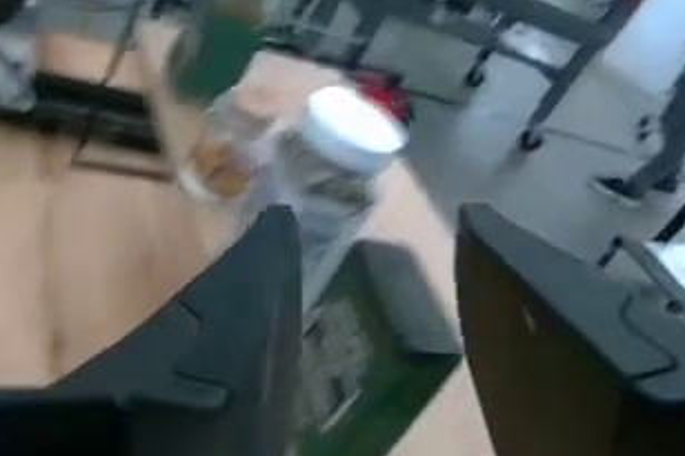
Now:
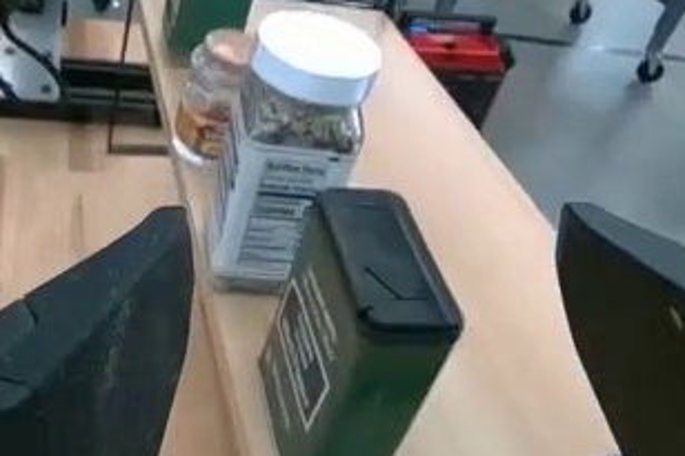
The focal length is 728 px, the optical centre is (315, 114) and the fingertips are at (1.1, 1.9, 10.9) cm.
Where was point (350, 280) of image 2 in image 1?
[385, 313]
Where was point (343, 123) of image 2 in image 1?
[364, 187]
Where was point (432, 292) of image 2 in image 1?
[446, 328]
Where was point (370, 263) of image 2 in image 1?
[402, 301]
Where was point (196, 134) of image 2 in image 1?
[209, 172]
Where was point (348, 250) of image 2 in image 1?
[385, 290]
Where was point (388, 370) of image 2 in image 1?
[407, 387]
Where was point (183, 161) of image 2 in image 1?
[185, 191]
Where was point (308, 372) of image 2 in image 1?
[329, 383]
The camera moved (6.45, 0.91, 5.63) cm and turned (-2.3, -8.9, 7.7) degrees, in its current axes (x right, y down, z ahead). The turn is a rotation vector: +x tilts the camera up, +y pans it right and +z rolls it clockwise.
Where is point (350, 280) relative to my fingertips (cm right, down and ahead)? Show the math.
Same point in image 1: (385, 313)
Lens distortion: small
With the camera's turn undone = (385, 313) rotated by (2.3, 8.9, -7.7) degrees = (525, 268)
Disparity in x = 525 − 350 = 175 px
Pixels from centre = 525 − 315 = 210 px
Depth = (focal length × move right − pixels from centre × move ahead) ÷ disparity = (728 × 6.45 − 210 × 5.63) ÷ 175 = (4695.6 − 1182.3) ÷ 175 = 3513.3 ÷ 175 = 20.1 cm
Right of the camera = (x − centre x) × depth ÷ focal length = (350 − 315) × 20.1 ÷ 728 = 1.0 cm
Down from the camera = (y − centre y) × depth ÷ focal length = (280 − 114) × 20.1 ÷ 728 = 4.6 cm
Offset = (right, down, depth) − fingertips = (1.0, 4.6, 20.1) − (1.1, 1.9, 10.9) = (-0.1, 2.7, 9.2) cm
Between the fingers? no
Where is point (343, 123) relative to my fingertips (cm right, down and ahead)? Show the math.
Same point in image 1: (364, 187)
Lens distortion: small
With the camera's turn undone = (364, 187) rotated by (2.3, 8.9, -7.7) degrees = (487, 144)
Disparity in x = 487 − 343 = 144 px
Pixels from centre = 487 − 315 = 172 px
Depth = (focal length × move right − pixels from centre × move ahead) ÷ disparity = (728 × 6.45 − 172 × 5.63) ÷ 144 = (4695.6 − 968.36) ÷ 144 = 3727.24 ÷ 144 = 25.9 cm
Right of the camera = (x − centre x) × depth ÷ focal length = (343 − 315) × 25.9 ÷ 728 = 1.0 cm
Down from the camera = (y − centre y) × depth ÷ focal length = (123 − 114) × 25.9 ÷ 728 = 0.3 cm
Offset = (right, down, depth) − fingertips = (1.0, 0.3, 25.9) − (1.1, 1.9, 10.9) = (-0.1, -1.6, 15.0) cm
Between the fingers? no
